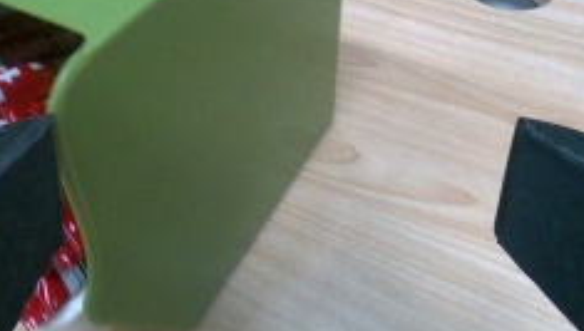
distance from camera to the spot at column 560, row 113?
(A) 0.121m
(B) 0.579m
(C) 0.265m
C

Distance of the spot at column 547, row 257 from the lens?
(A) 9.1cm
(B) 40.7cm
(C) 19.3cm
A

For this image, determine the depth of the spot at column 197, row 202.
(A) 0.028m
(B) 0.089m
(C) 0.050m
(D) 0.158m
D

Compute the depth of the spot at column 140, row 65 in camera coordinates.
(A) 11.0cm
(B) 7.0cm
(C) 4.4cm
A

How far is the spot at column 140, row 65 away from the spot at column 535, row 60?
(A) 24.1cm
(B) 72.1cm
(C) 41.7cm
A

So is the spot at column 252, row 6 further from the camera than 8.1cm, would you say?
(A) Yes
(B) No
A

